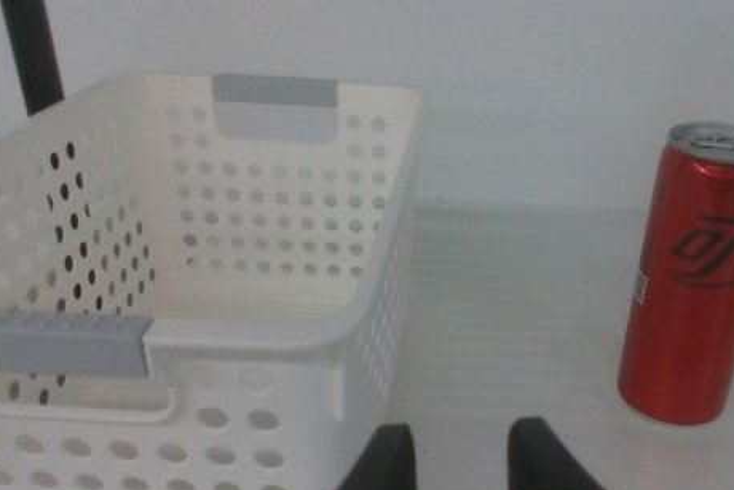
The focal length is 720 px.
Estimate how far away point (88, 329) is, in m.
0.185
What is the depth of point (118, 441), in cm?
21.2
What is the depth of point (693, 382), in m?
0.356
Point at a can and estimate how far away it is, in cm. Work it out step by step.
Location: (701, 280)
Endpoints: (672, 423), (733, 126)
Size in pixels = √((733 - 672)² + (423 - 126)²) = 303 px
True size ≈ 14.9 cm
Distance = focal length · true size / size in pixels = 720 · 14.9 / 303 = 35.4 cm
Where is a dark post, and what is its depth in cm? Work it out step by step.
Location: (31, 51)
Endpoints: (15, 58), (53, 49)
Size in pixels = √((53 - 15)² + (58 - 49)²) = 39 px
True size ≈ 2.0 cm
Distance = focal length · true size / size in pixels = 720 · 2.0 / 39 = 36.9 cm
